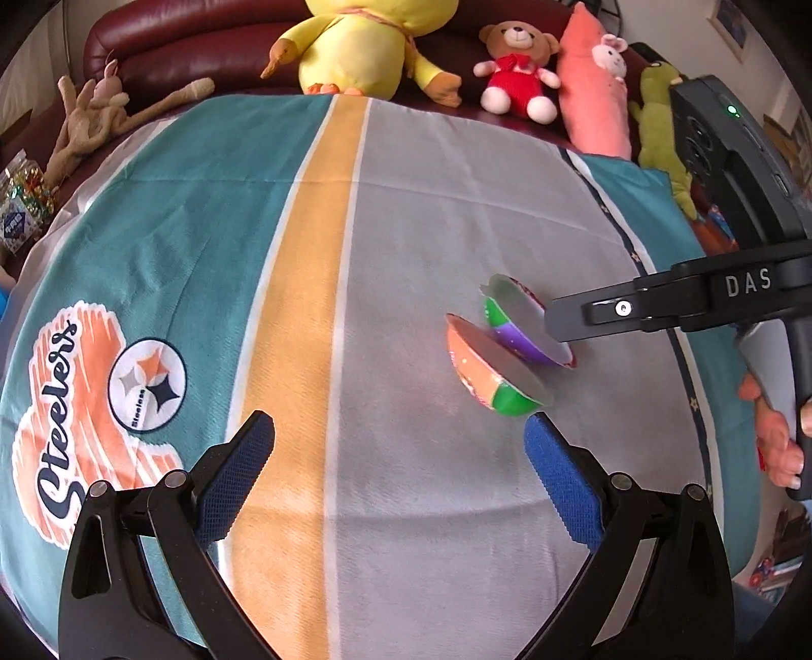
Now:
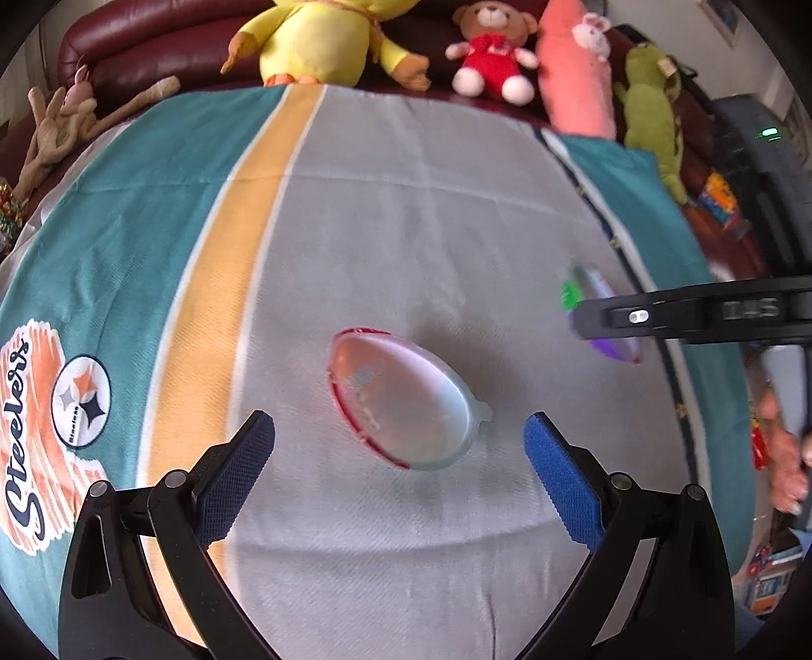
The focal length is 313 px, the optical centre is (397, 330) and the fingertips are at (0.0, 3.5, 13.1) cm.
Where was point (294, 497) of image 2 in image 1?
[394, 468]
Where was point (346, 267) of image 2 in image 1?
[422, 267]
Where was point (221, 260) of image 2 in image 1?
[303, 255]
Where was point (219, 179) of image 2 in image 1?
[286, 180]
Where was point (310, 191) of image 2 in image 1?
[378, 198]
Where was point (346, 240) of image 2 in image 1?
[418, 244]
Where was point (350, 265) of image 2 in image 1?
[425, 265]
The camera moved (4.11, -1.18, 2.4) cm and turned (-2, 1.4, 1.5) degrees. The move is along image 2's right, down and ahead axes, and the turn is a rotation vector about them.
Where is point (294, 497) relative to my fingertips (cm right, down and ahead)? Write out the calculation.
Same point in image 1: (394, 468)
Lens distortion: too large to triangulate
Depth by eye ~ 11.5 cm
Right of the camera ~ -4.4 cm
Down from the camera ~ 7.2 cm
From the fingertips = (right, down, depth) - fingertips = (-4.4, 7.2, 11.5) - (0.0, 3.5, 13.1) = (-4.4, 3.7, -1.6) cm
Between the fingers? no
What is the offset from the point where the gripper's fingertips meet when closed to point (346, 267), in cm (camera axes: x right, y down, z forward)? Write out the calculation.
Same point in image 1: (422, 267)
Lens distortion: small
Without the rotation = (422, 267) rotated by (2, -1.4, -1.5) degrees = (413, 255)
Disparity in x = 413 - 346 = 67 px
Pixels from centre = 413 - 397 = 16 px
Depth = (focal length * move right - pixels from centre * move ahead) / disparity = (313 * 4.11 - 16 * 2.4) / 67 = (1286.43 - 38.4) / 67 = 1248.03 / 67 = 18.6 cm
Right of the camera = (x - centre x) * depth / focal length = (346 - 397) * 18.6 / 313 = -3.0 cm
Down from the camera = (y - centre y) * depth / focal length = (267 - 330) * 18.6 / 313 = -3.7 cm
From the fingertips = (right, down, depth) - fingertips = (-3.0, -3.7, 18.6) - (0.0, 3.5, 13.1) = (-3.0, -7.2, 5.5) cm
Between the fingers? no
